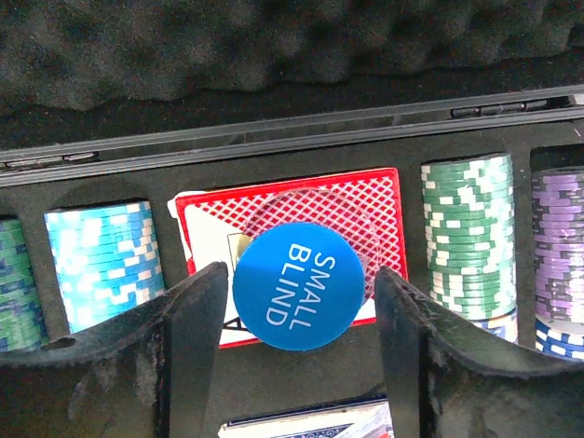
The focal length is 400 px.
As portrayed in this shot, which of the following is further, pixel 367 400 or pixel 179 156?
pixel 367 400

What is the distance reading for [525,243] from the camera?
7.02 inches

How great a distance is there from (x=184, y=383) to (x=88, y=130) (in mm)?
106

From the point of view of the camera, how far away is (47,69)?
15.0 cm

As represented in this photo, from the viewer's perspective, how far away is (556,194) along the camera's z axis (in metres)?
0.166

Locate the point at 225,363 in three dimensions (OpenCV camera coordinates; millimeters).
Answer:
(-29, 64, 179)

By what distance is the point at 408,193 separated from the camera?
0.564 ft

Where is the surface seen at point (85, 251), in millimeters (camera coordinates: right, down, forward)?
(-76, 12, 153)

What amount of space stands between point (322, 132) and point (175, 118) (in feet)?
0.190

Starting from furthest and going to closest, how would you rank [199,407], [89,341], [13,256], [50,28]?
[13,256], [50,28], [199,407], [89,341]

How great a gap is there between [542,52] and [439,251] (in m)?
0.098

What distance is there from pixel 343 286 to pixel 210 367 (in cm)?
5.6

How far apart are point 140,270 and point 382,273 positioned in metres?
0.094

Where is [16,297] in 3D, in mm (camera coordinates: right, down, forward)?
(-108, 31, 163)

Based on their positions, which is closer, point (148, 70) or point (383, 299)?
point (383, 299)

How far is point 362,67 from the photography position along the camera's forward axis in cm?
16.2

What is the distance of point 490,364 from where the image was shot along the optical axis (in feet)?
0.192

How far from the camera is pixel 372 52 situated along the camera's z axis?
0.158 m

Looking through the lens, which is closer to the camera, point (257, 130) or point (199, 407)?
point (199, 407)

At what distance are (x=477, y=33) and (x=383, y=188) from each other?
73 millimetres

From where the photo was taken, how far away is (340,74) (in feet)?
0.528

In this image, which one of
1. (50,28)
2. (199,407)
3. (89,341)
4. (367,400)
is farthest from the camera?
(367,400)

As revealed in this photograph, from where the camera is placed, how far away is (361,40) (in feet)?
0.503
